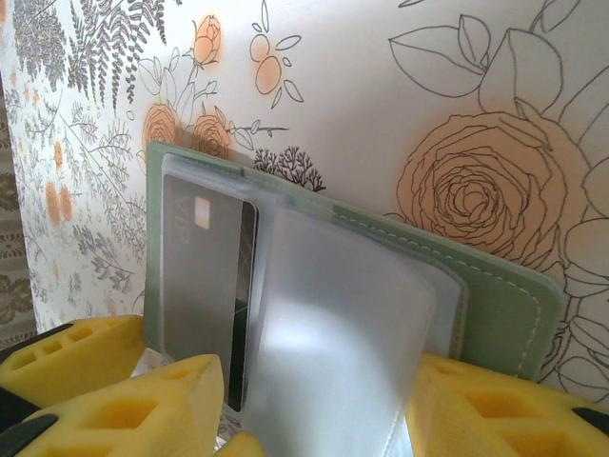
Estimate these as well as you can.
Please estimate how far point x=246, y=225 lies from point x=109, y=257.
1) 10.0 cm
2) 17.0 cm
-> 2
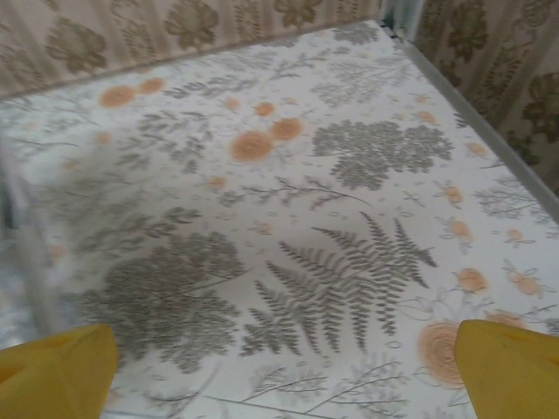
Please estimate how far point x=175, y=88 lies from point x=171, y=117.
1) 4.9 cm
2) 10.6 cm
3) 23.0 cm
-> 1
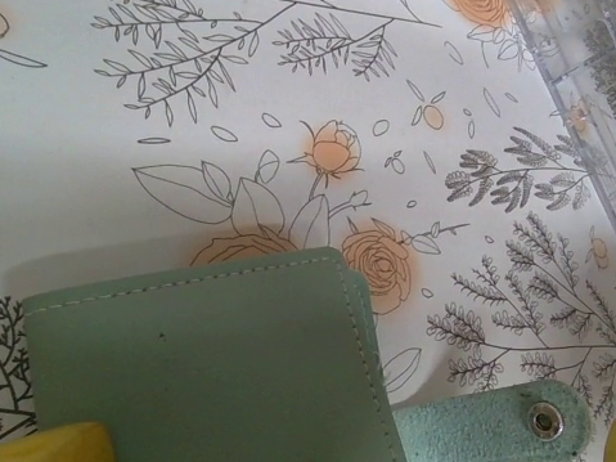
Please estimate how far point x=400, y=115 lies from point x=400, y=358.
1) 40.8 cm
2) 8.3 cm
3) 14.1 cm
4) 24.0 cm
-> 2
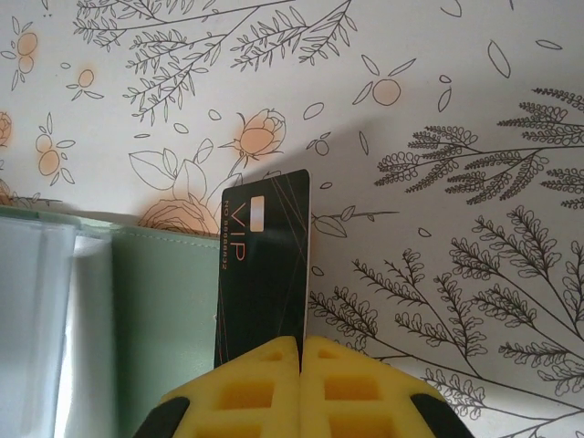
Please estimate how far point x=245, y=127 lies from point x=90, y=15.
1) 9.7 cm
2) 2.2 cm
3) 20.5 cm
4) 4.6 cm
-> 1
